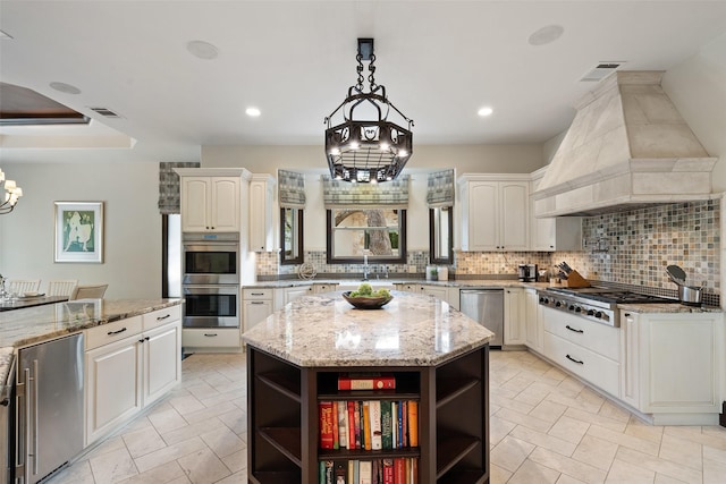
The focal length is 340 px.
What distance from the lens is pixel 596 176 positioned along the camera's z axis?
2.94 metres

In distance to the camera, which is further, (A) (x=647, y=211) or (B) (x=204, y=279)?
(B) (x=204, y=279)

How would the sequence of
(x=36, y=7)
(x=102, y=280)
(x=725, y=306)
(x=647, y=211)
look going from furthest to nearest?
(x=102, y=280)
(x=647, y=211)
(x=725, y=306)
(x=36, y=7)

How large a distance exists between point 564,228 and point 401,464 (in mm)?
3853

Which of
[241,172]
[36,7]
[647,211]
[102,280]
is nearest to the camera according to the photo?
[36,7]

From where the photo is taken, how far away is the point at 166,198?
582 cm

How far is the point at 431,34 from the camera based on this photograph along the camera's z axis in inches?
95.3

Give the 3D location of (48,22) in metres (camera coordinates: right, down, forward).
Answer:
(-2.12, -1.48, 2.27)

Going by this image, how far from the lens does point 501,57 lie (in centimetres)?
271

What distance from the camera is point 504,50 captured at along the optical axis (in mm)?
2617

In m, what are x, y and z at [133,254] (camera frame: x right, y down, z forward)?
(-4.03, 0.22, 5.89)

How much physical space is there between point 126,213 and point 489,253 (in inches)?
242

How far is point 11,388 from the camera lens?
1.71 meters

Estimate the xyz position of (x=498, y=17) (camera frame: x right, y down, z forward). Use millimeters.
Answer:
(905, -1499, 2244)

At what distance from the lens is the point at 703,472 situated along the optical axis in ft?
6.65

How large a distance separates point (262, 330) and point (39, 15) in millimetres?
2539

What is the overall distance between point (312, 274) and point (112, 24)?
377 cm

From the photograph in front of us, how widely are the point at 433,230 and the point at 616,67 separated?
3.02 m

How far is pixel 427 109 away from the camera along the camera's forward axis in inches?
146

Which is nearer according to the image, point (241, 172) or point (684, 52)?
point (684, 52)

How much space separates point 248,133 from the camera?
176 inches

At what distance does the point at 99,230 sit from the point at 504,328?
6.78 metres

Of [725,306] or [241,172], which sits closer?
[725,306]
